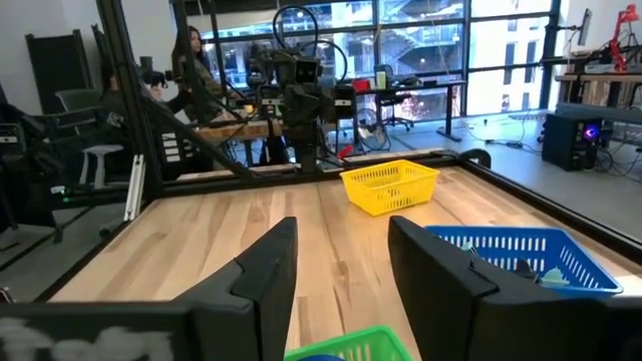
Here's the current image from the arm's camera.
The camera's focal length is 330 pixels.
In the gripper's forward direction, the gap from the tips to the green basket at (373, 344) measures 3.6 inches.
The left/right gap between the gripper fingers and the green basket at (373, 344) measures 1.2 inches to the right.
In tool coordinates, the vertical delta from the gripper's pointing axis to the green basket at (373, 344) is 5.8 inches down.
